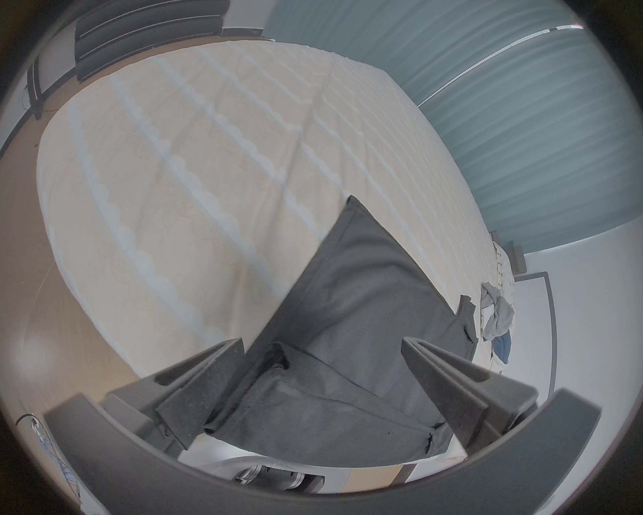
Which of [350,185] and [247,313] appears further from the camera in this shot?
[350,185]

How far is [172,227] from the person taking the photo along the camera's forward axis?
11.8cm

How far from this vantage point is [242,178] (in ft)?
0.522

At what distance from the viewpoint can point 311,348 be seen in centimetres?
15.7

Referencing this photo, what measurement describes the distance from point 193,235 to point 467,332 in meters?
0.613

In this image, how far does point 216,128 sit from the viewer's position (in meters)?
0.151

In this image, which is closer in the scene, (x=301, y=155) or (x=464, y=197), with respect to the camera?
(x=301, y=155)

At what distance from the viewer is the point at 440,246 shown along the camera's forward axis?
365 millimetres

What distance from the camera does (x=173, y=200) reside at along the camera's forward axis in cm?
12.1

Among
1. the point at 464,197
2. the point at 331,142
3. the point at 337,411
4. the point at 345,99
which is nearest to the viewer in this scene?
the point at 337,411

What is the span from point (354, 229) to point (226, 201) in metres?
0.149

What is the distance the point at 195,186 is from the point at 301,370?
199mm

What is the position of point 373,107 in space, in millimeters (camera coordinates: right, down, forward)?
(144, -407, 371)

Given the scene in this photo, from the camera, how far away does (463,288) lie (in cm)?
41.3

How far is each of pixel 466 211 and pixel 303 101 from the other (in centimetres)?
80.7

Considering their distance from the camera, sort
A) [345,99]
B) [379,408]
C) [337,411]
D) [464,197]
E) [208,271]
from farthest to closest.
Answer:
[464,197]
[345,99]
[379,408]
[337,411]
[208,271]

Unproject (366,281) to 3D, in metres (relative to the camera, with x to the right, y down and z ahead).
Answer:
(0.056, 0.030, 0.209)

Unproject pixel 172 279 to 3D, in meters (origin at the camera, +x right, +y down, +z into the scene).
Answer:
(-0.119, 0.017, 0.113)

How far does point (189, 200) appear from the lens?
12.9 cm

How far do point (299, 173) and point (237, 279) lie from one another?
0.141m

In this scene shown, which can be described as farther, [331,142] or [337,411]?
[331,142]

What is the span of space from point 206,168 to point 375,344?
0.895 ft

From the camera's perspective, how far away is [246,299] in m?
0.142
